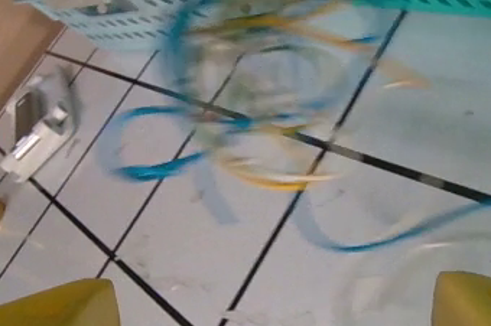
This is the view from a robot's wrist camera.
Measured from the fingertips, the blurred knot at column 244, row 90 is 24 cm away.
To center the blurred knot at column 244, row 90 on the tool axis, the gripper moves 1 cm to the left and 7 cm down.
